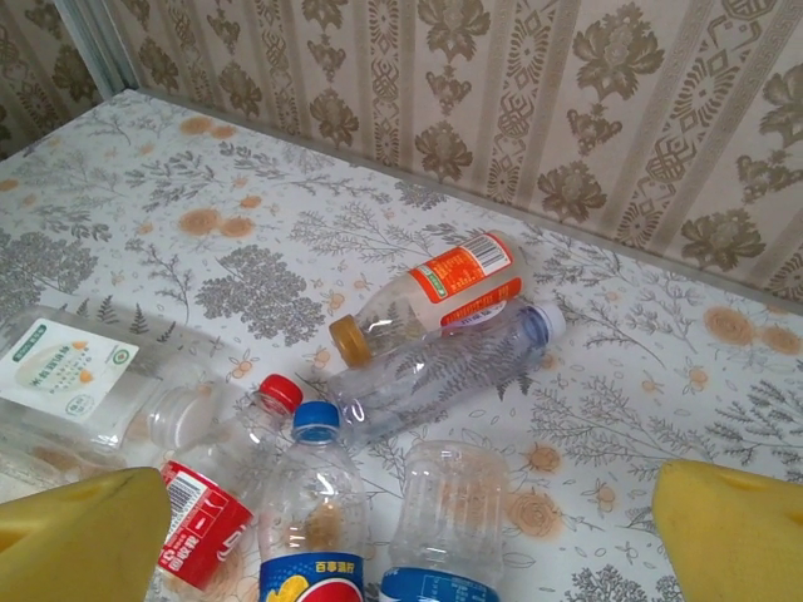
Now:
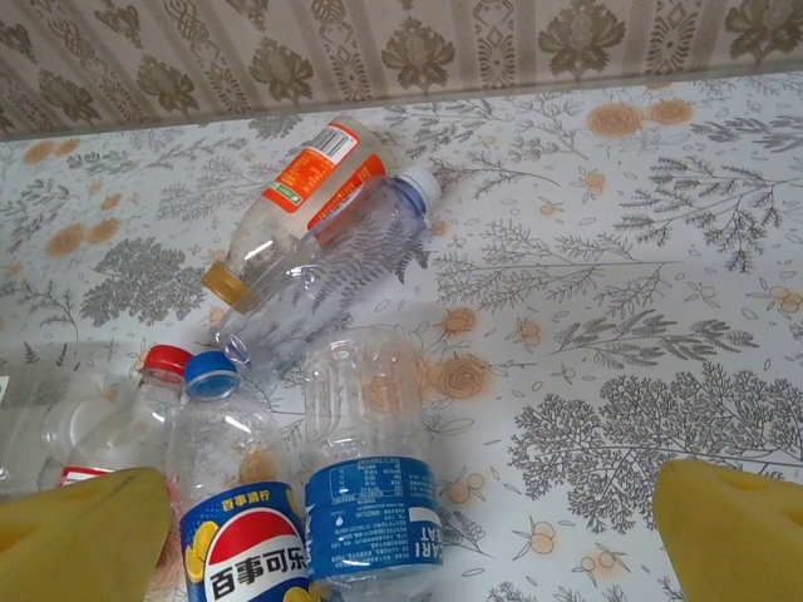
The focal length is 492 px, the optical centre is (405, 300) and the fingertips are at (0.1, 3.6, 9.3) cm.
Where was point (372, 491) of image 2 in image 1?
out of view
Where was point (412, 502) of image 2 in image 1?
out of view
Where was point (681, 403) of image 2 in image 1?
out of view
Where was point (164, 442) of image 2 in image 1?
[255, 466]
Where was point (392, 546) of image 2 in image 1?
out of view
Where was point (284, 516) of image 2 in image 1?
[360, 594]
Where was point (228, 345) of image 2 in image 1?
[349, 410]
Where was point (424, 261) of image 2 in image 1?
[526, 387]
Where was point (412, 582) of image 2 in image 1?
out of view
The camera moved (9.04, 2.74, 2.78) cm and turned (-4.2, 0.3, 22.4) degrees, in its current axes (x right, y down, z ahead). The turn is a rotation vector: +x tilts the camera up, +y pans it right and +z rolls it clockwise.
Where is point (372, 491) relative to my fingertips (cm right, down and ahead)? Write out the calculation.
Match in image 1: out of view, so can't triangulate
Depth by eye ≈ 21.4 cm
Right of the camera = (x − centre x) × depth / focal length = (372 − 405) × 21.4 / 492 = -1.4 cm
Down from the camera = (y − centre y) × depth / focal length = (491 − 300) × 21.4 / 492 = 8.3 cm
From the fingertips = (right, down, depth) − fingertips = (-1.4, 8.3, 21.4) − (0.1, 3.6, 9.3) = (-1.5, 4.7, 12.1) cm
Would closing now pinch that exact spot? no
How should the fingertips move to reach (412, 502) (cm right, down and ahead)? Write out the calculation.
Match in image 1: out of view, so can't triangulate
Depth by eye ≈ 21.7 cm
Right of the camera = (x − centre x) × depth / focal length = (412 − 405) × 21.7 / 492 = 0.3 cm
Down from the camera = (y − centre y) × depth / focal length = (502 − 300) × 21.7 / 492 = 8.9 cm
From the fingertips = (right, down, depth) − fingertips = (0.3, 8.9, 21.7) − (0.1, 3.6, 9.3) = (0.2, 5.3, 12.4) cm
Would closing now pinch that exact spot? no
